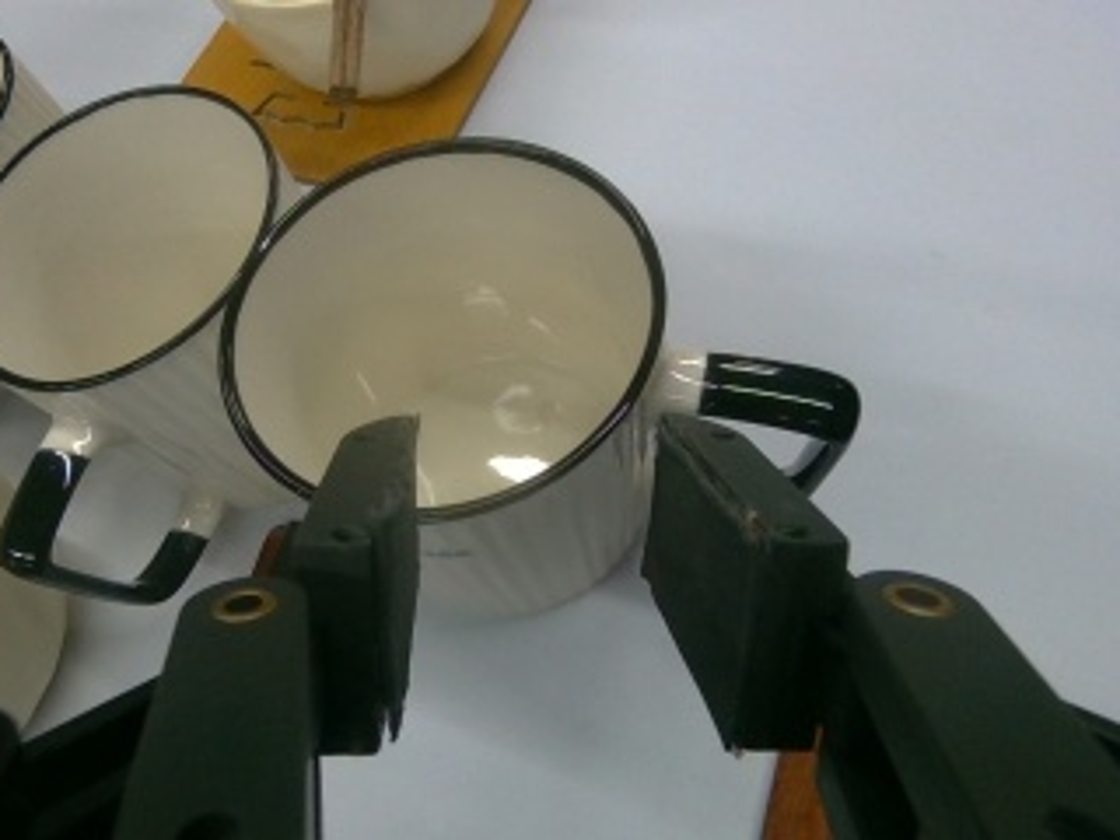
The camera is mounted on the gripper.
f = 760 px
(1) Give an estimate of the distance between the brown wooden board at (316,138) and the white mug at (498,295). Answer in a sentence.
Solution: That's roughly 14.6 cm.
